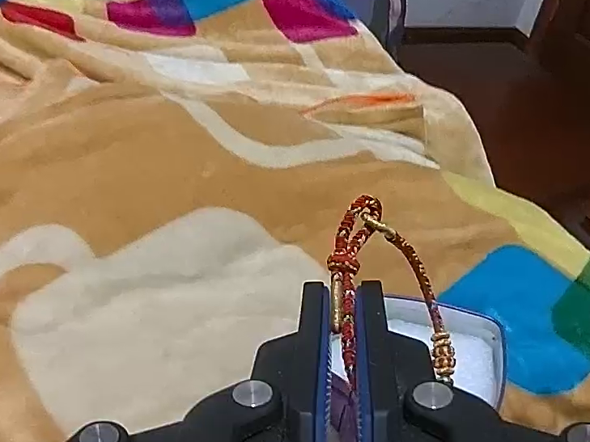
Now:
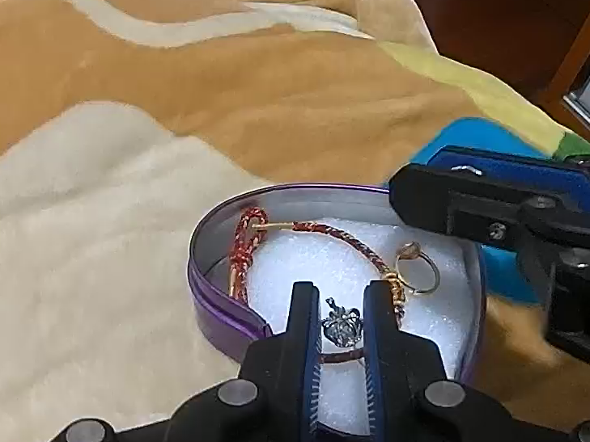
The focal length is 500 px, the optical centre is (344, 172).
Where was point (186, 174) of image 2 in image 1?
[288, 275]
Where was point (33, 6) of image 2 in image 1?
[160, 113]
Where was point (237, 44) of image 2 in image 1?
[329, 168]
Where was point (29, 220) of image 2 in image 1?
[160, 293]
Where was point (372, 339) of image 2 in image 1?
on the gripper
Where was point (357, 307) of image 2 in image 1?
hidden
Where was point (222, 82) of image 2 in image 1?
[317, 201]
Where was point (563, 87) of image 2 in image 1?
out of view
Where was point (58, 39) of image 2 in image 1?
[185, 148]
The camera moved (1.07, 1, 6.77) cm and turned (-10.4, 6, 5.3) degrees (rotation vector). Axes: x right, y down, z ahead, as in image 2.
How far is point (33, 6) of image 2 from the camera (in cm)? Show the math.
Match in image 1: (160, 113)
Lens distortion: too large to triangulate
Estimated depth ≈ 22.5 cm
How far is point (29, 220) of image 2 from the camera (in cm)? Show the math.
Match in image 1: (160, 293)
Lens distortion: too large to triangulate
Estimated depth ≈ 17.3 cm
